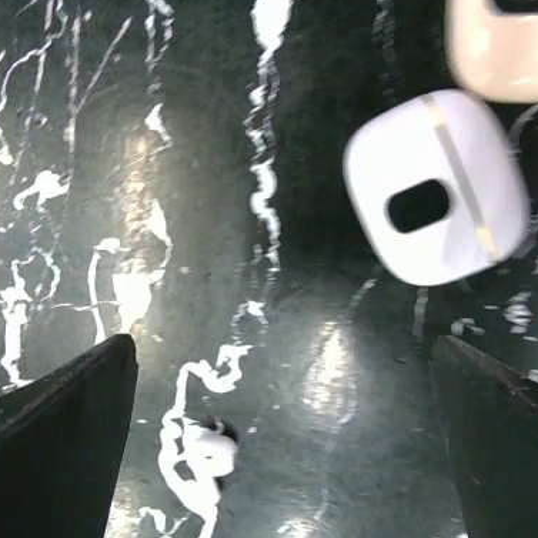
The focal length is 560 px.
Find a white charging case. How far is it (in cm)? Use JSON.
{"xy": [443, 137], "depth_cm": 15.1}
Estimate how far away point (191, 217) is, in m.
0.191
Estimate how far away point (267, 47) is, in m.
0.172
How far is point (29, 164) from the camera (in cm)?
19.4
